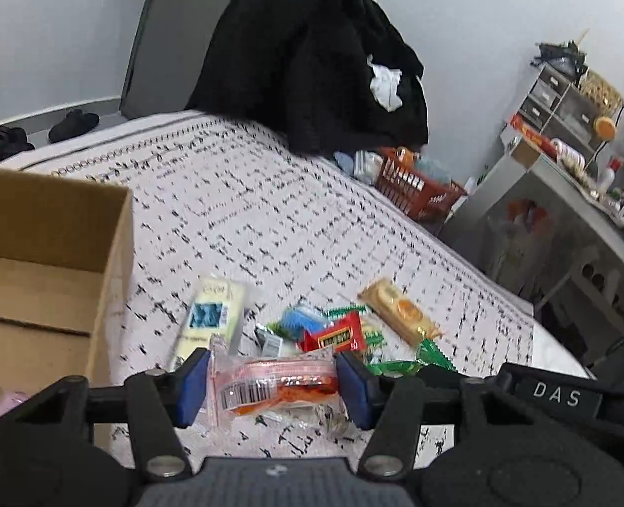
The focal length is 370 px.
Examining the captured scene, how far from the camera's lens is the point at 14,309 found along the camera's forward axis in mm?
216

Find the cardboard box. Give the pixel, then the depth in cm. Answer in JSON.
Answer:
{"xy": [114, 255], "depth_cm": 19.2}

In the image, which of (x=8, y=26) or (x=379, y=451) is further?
(x=8, y=26)

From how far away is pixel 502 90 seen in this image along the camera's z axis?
0.790m

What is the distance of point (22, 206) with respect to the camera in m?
0.221

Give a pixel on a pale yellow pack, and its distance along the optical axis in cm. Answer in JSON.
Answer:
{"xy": [211, 320], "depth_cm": 27.4}

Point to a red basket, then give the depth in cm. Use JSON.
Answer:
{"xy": [421, 188], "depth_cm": 58.9}

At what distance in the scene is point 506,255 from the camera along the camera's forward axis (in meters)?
0.800

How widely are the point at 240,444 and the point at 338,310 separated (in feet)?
0.530

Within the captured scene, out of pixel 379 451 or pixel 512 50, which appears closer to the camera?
pixel 379 451

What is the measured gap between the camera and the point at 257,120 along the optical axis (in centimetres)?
61.9

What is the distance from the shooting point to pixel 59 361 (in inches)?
8.25

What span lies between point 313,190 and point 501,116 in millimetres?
628

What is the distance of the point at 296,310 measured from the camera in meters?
0.318

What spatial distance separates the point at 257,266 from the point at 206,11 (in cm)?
114.5

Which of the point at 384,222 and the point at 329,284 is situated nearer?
the point at 329,284

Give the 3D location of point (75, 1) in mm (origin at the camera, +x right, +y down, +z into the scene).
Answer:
(-785, -900, 867)

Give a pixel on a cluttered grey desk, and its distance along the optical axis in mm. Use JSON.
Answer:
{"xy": [578, 195], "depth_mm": 454}

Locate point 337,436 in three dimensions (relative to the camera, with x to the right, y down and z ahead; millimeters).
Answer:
(22, 139, 258)

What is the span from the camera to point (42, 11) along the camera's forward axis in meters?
0.782

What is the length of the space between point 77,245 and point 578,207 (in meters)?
0.639
